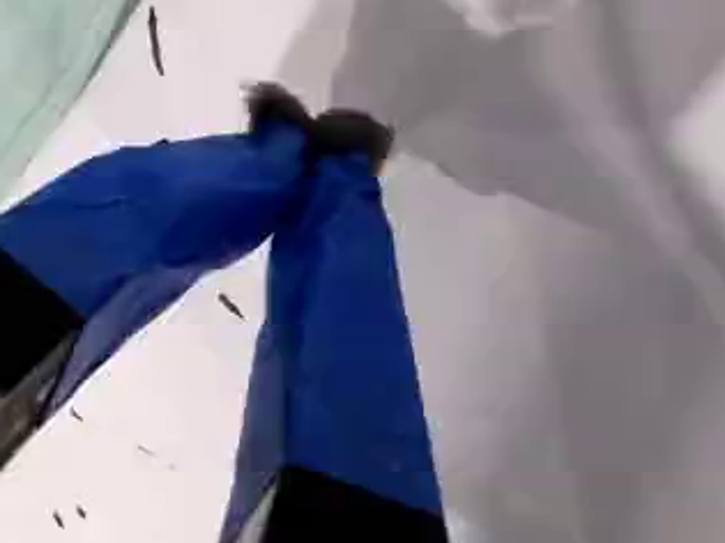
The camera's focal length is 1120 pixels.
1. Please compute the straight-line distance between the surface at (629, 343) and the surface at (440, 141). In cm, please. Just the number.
3.6
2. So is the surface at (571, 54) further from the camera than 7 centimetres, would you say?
yes
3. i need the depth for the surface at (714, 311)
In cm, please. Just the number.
14.0
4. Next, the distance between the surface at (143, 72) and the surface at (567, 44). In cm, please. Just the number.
7.4
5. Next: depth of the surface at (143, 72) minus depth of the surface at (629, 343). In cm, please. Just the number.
3.3
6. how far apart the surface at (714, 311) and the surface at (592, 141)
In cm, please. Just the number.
2.5
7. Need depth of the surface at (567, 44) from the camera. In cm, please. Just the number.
13.7
